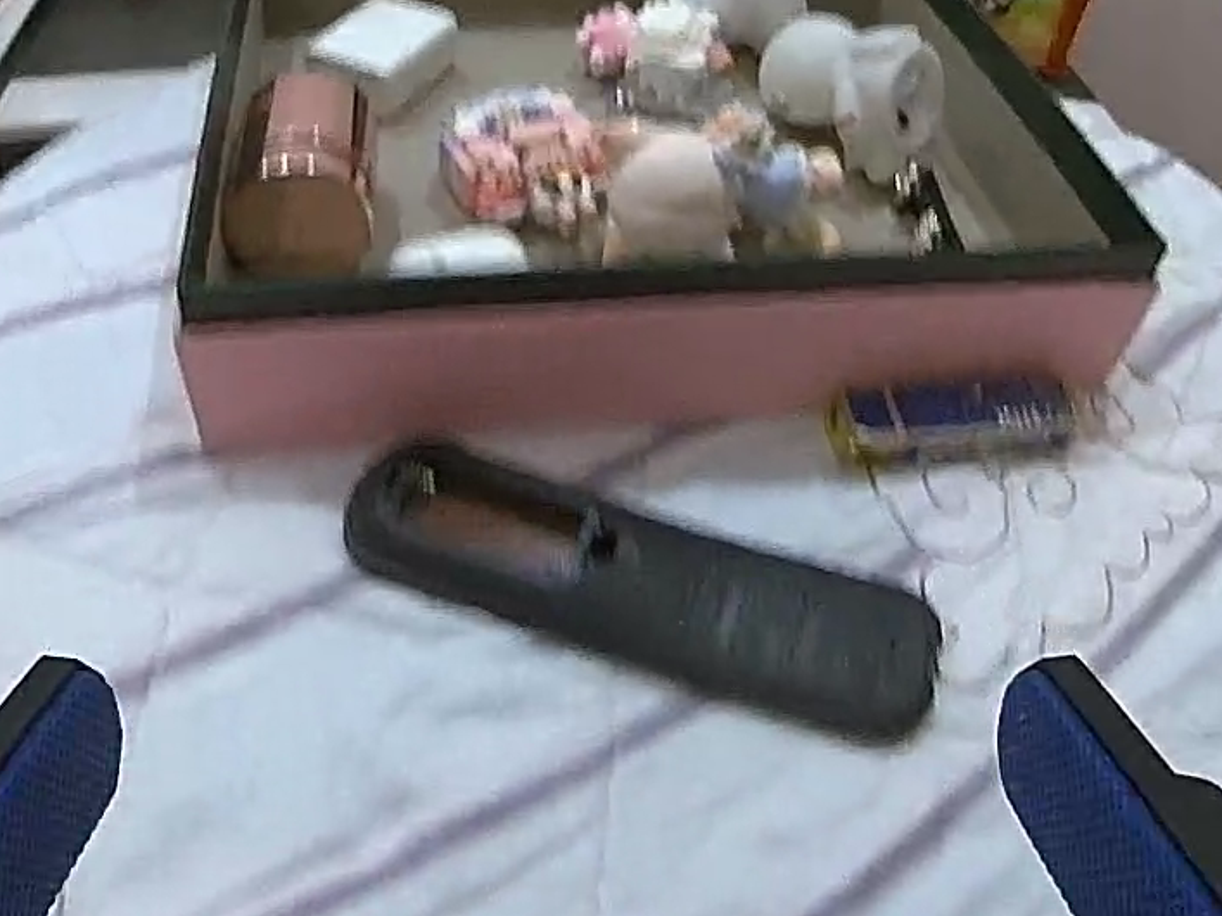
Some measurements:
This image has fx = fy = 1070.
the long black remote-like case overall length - 15.1 cm.
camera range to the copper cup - 29.5 cm.
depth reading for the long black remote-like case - 24.1 cm.
